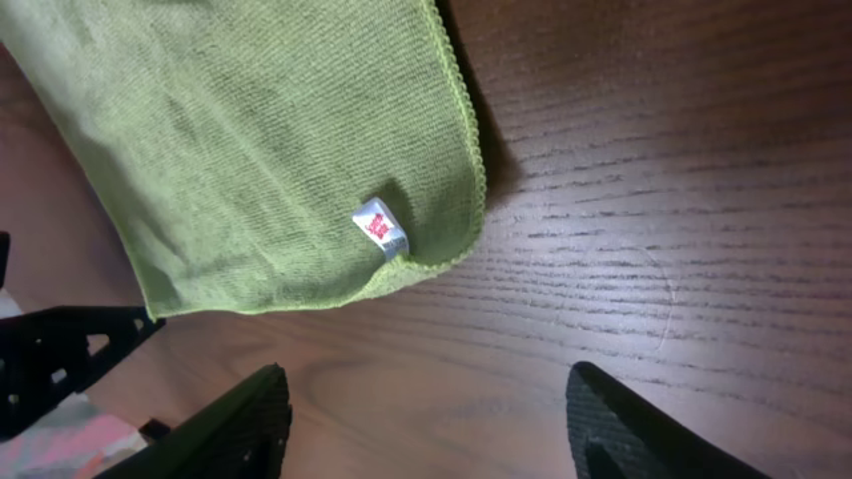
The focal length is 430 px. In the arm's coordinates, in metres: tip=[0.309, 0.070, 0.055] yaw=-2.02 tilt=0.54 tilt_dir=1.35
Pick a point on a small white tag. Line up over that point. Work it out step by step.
Small white tag: pixel (374, 218)
Where the gripper would land: (526, 248)
Gap right in the image ≈ -0.056 m
Gap up in the image ≈ 0.001 m
Image right, in the arm's axes = (cos(yaw), sin(yaw)) = (cos(-2.02), sin(-2.02)) = (-0.434, -0.901)
Image up, in the arm's axes = (-sin(yaw), cos(yaw)) = (0.901, -0.434)
Move = gap right × image right + gap up × image up = -0.056 × (-0.434, -0.901) + 0.001 × (0.901, -0.434) = (0.025, 0.050) m
Target = tip + move = (0.309, 0.070) + (0.025, 0.050) = (0.334, 0.120) m
Distance to move = √(0.025² + 0.050²) = 0.056 m
Lined up before the move (within 0.02 m)? 0.056 ≥ 0.02, so no
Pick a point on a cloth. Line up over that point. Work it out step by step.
Cloth: pixel (253, 112)
Where the gripper would land: (526, 248)
Gap right in the image ≈ -0.122 m
Gap up in the image ≈ 0.030 m
Image right, in the arm's axes = (cos(yaw), sin(yaw)) = (cos(-2.02), sin(-2.02)) = (-0.434, -0.901)
Image up, in the arm's axes = (-sin(yaw), cos(yaw)) = (0.901, -0.434)
Move = gap right × image right + gap up × image up = -0.122 × (-0.434, -0.901) + 0.030 × (0.901, -0.434) = (0.080, 0.097) m
Target = tip + move = (0.309, 0.070) + (0.080, 0.097) = (0.389, 0.167) m
Distance to move = √(0.080² + 0.097²) = 0.126 m
Lined up before the move (within 0.02 m)? 0.126 ≥ 0.02, so no
